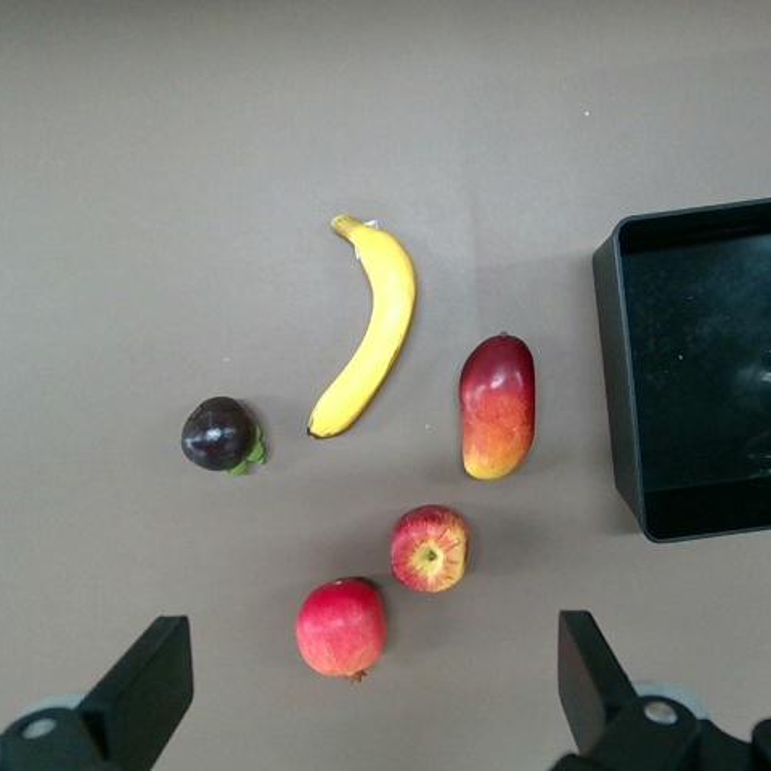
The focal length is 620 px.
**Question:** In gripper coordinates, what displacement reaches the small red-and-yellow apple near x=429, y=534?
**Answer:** It's 1.9 cm right, 8.3 cm down and 33.8 cm forward in the gripper's frame.

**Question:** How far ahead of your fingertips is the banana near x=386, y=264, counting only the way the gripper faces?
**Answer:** Still 36.5 cm.

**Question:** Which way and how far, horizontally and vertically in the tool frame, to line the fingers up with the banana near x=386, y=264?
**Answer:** The sideways and vertical offset from the gripper's axis to the banana near x=386, y=264 is 1.6 cm left and 13.7 cm up.

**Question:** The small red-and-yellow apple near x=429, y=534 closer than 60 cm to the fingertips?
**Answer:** Yes

